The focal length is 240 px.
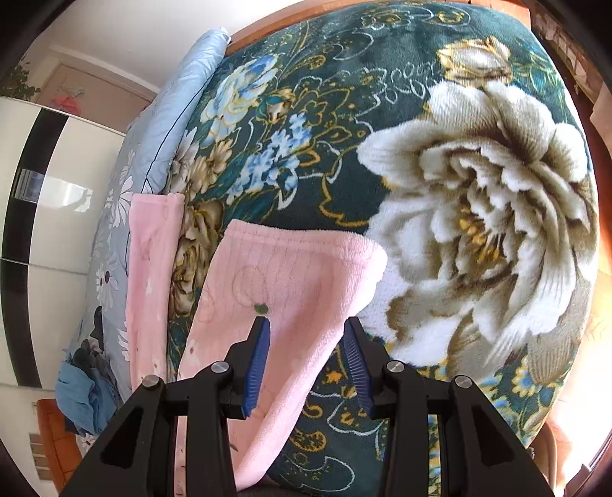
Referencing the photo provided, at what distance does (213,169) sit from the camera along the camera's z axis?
31.4 centimetres

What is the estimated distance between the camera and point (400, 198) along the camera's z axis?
0.163 meters

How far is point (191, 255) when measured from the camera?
0.310m

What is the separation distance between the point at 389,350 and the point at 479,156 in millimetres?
164

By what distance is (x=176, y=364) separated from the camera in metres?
0.313

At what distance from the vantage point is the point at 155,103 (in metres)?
0.533

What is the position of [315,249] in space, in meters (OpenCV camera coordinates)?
(0.007, -0.010, 0.174)

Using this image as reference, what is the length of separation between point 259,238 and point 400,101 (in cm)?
18.5

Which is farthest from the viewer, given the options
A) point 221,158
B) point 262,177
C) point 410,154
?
point 221,158

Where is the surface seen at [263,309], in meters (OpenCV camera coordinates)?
(-0.036, 0.040, 0.197)

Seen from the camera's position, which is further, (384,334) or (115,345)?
(115,345)

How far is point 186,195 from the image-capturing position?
0.354 meters

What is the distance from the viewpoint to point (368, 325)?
16.5 cm

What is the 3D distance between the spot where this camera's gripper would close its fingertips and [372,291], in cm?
5.5

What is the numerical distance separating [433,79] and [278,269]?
0.233 metres

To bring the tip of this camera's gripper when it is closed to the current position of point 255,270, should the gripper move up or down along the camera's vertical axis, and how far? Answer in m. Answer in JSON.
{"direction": "up", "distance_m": 0.030}

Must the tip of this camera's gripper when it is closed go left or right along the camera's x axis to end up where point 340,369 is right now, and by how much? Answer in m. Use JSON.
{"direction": "right", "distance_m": 0.027}

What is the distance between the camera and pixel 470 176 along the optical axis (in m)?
0.134

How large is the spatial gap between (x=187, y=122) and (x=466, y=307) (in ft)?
1.889

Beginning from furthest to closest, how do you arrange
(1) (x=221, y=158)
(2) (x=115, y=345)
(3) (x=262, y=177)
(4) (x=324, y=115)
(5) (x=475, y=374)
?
(2) (x=115, y=345) → (1) (x=221, y=158) → (3) (x=262, y=177) → (4) (x=324, y=115) → (5) (x=475, y=374)

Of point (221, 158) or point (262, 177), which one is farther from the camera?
point (221, 158)

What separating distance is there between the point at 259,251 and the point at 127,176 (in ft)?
1.556

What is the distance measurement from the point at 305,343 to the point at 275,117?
0.850 ft

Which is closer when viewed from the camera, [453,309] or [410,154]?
[453,309]

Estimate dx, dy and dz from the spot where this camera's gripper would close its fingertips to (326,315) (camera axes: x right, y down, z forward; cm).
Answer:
(1.4, 0.0, 3.2)

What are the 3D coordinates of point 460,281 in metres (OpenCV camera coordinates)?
(0.106, 0.012, 0.135)

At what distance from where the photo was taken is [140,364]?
14.17 inches
